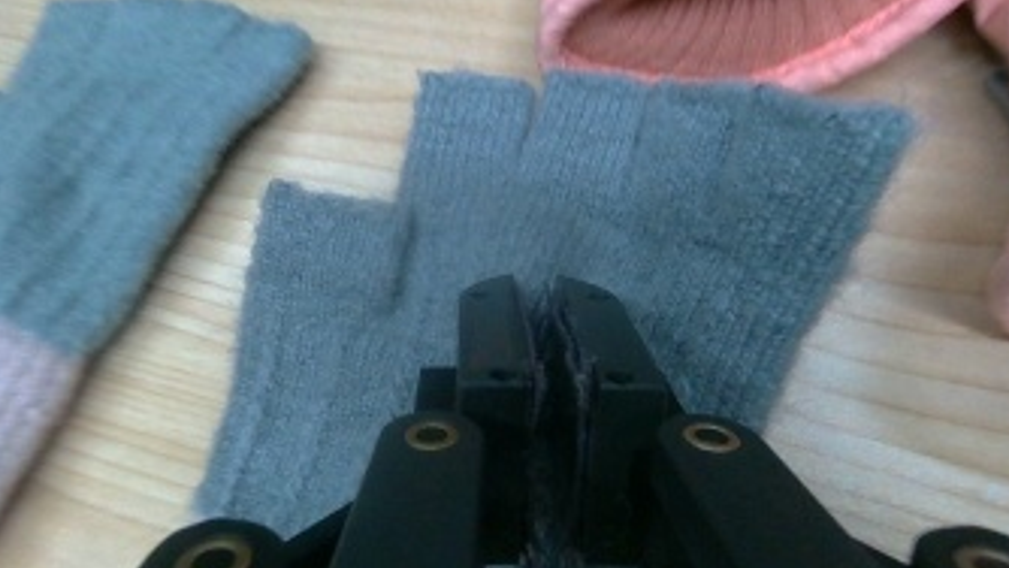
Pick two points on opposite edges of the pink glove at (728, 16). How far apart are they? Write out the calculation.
True size: about 8.2 cm
Edge pixels: (542, 16), (941, 16)
Apparent size = 941 - 542 = 399 px
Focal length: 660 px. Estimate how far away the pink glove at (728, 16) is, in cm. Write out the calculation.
Distance from the camera = focal length * true size / apparent size = 660 * 8.2 / 399 = 13.6 cm
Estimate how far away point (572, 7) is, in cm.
13.2
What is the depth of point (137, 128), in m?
0.167
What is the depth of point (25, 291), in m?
0.146
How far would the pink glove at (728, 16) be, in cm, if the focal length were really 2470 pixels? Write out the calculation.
Distance from the camera = focal length * true size / apparent size = 2470 * 8.2 / 399 = 50.8 cm
